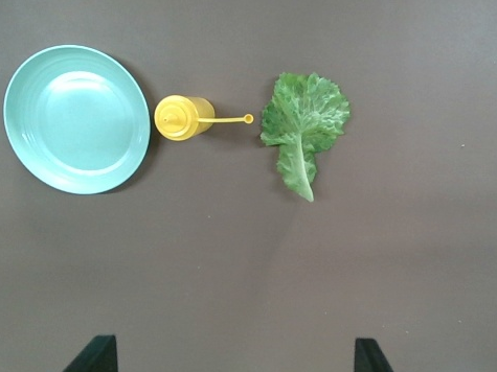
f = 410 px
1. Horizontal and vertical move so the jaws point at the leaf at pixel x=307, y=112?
70 mm to the right, 133 mm up
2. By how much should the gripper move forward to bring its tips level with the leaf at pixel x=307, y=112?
~402 mm
